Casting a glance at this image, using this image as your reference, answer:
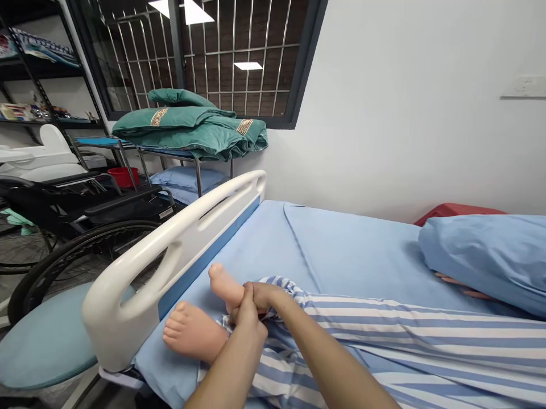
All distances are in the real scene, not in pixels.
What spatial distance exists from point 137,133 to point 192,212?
108.1cm

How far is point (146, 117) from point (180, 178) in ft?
1.725

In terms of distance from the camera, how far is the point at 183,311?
0.254 m

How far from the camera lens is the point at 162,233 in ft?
0.940

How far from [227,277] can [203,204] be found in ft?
0.725

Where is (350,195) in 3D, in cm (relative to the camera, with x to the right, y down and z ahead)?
(61.9, -10.4, 158.8)

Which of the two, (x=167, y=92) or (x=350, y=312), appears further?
(x=167, y=92)

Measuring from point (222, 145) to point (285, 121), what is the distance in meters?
0.544

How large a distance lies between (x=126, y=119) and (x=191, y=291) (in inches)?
49.73

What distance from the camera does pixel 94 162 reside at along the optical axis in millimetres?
1428

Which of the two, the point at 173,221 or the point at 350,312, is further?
the point at 350,312

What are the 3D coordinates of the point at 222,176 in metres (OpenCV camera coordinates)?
(-0.413, -0.304, 1.384)

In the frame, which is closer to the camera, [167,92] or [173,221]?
[173,221]

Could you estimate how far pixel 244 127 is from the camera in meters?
0.961

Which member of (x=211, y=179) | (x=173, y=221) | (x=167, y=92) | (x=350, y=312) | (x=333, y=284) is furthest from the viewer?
(x=211, y=179)

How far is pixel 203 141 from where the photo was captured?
0.769 metres

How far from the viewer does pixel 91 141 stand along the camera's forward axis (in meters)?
1.370

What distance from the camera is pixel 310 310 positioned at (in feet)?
1.270

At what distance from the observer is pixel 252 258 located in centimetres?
55.8

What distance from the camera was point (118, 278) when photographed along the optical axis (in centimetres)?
22.0

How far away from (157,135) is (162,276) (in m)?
1.101

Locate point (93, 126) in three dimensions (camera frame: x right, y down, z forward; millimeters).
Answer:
(-1748, -1021, 1434)

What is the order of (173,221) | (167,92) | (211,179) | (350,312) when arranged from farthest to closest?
(211,179)
(167,92)
(350,312)
(173,221)
